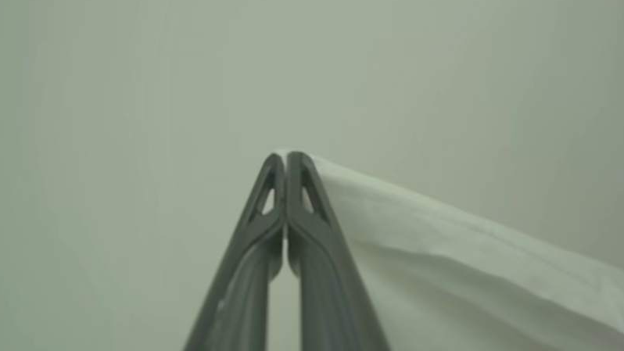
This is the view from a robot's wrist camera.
Which is closer: point <611, 16>, point <146, 66>?
1. point <611, 16>
2. point <146, 66>
2.
Which one is less deep in the scene, point <102, 69> or point <467, 63>?
1. point <102, 69>
2. point <467, 63>
1.
Identify the one closer to the camera: point <414, 57> or point <112, 268>.
1. point <112, 268>
2. point <414, 57>
1.
depth of point <20, 141>
1. 159 millimeters
2. 319 millimeters
2.
